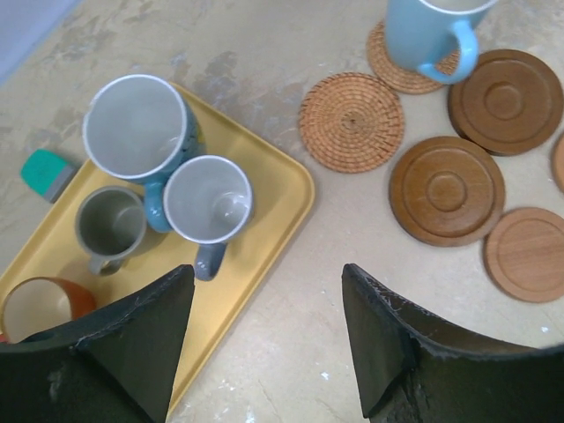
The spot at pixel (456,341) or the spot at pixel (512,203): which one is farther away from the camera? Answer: The spot at pixel (512,203)
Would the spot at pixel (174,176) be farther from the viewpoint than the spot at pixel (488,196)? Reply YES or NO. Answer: NO
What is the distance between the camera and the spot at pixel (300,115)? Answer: 0.355 m
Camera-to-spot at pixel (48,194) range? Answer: 0.344 m
